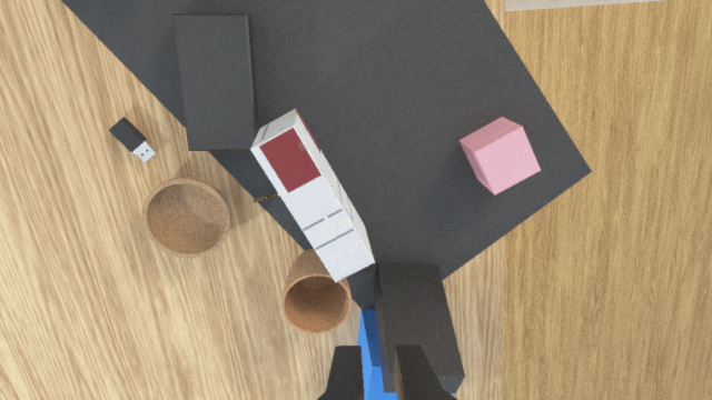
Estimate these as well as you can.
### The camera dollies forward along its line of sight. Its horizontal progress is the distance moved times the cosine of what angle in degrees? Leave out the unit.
69

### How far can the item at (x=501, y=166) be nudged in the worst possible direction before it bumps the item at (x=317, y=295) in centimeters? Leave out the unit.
13.3

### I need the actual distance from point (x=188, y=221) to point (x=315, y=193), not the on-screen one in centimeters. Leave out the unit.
12.9

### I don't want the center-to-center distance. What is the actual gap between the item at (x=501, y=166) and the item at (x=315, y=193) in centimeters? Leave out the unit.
10.2

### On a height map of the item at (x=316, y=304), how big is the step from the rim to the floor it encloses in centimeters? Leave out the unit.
5.4

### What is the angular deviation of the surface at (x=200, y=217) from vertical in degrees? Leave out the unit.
90

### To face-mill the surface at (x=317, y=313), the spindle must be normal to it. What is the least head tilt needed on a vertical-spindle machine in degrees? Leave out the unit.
85

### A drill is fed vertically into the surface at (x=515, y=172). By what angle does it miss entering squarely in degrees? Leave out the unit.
0

